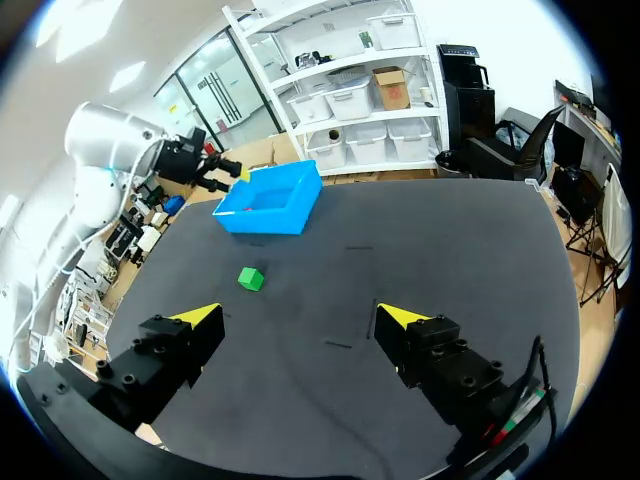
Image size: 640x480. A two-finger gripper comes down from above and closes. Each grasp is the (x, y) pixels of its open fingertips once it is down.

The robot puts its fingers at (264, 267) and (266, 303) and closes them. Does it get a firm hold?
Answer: No

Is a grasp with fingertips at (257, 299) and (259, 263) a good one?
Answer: Yes

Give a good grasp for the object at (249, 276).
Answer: [[241, 288], [266, 273]]

